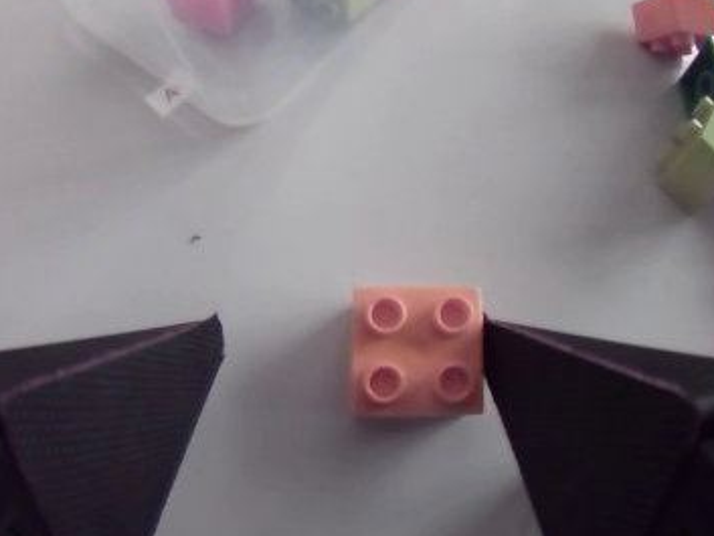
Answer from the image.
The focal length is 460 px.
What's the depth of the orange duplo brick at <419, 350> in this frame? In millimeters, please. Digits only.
104

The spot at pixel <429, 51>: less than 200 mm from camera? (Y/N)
Y.

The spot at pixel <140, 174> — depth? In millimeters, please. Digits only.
144

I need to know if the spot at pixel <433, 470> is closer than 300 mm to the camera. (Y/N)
Y.

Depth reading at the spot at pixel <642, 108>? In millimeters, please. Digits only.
148

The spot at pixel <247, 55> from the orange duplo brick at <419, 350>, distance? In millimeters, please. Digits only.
123

